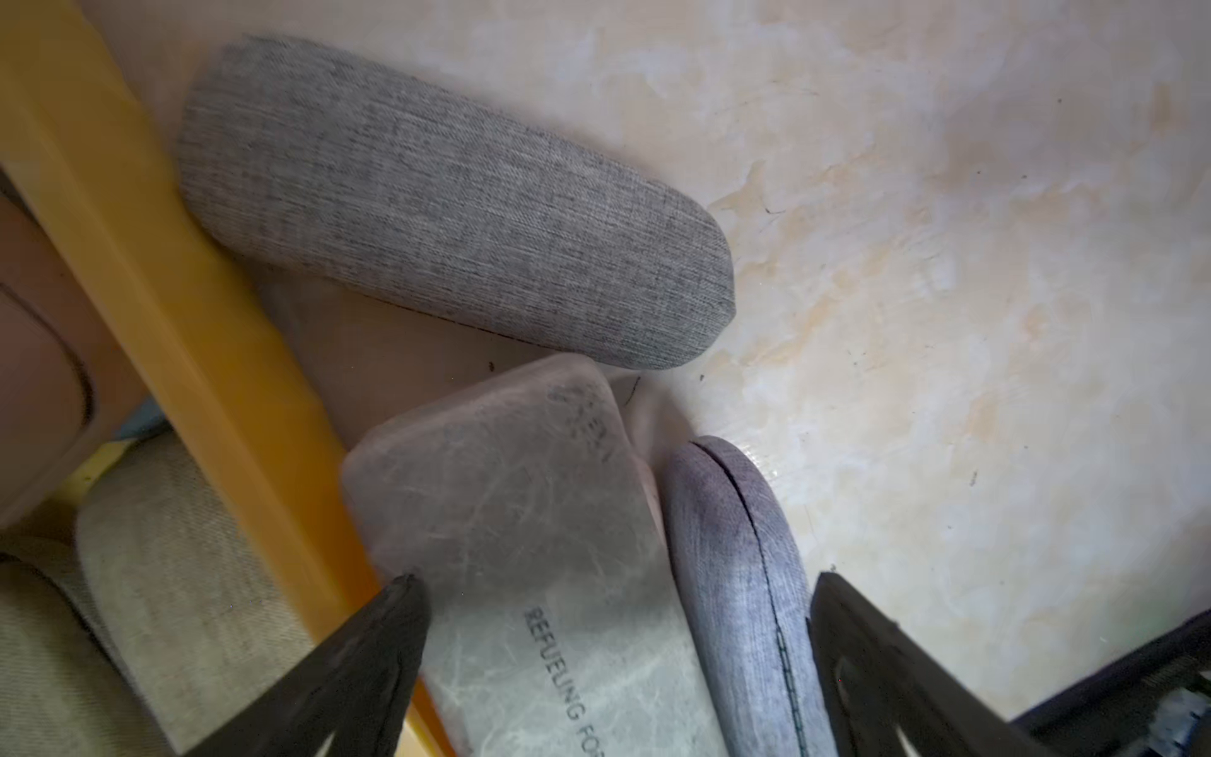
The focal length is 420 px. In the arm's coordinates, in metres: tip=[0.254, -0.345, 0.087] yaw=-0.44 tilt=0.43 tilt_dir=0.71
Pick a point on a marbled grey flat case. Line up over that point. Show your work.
Marbled grey flat case: pixel (524, 538)
Where the gripper would land: (599, 575)
Offset right in the picture ~ -0.018 m
Offset up in the picture ~ 0.010 m
Picture right, in the arm's axes = (cos(yaw), sin(yaw)) = (cos(-0.44), sin(-0.44)) = (0.905, -0.426)
Picture up, in the arm's axes = (-sin(yaw), cos(yaw)) = (0.426, 0.905)
Move = offset right * picture right + offset up * picture up = -0.018 * (0.905, -0.426) + 0.010 * (0.426, 0.905) = (-0.012, 0.017) m
Goal = tip + move = (0.254, -0.345) + (-0.012, 0.017) = (0.242, -0.328) m
Distance to move = sqrt((-0.012)**2 + 0.017**2) = 0.021 m
Lined up before moving (within 0.02 m)? 0.021 >= 0.02, so no
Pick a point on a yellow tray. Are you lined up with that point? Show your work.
Yellow tray: pixel (163, 261)
Where the gripper would land: (599, 575)
Offset right in the picture ~ -0.092 m
Offset up in the picture ~ 0.072 m
Picture right, in the arm's axes = (cos(yaw), sin(yaw)) = (cos(-0.44), sin(-0.44)) = (0.905, -0.426)
Picture up, in the arm's axes = (-sin(yaw), cos(yaw)) = (0.426, 0.905)
Move = offset right * picture right + offset up * picture up = -0.092 * (0.905, -0.426) + 0.072 * (0.426, 0.905) = (-0.053, 0.104) m
Goal = tip + move = (0.254, -0.345) + (-0.053, 0.104) = (0.201, -0.241) m
Distance to move = sqrt((-0.053)**2 + 0.104**2) = 0.117 m
Lined up (within 0.02 m)? 0.117 >= 0.02, so no
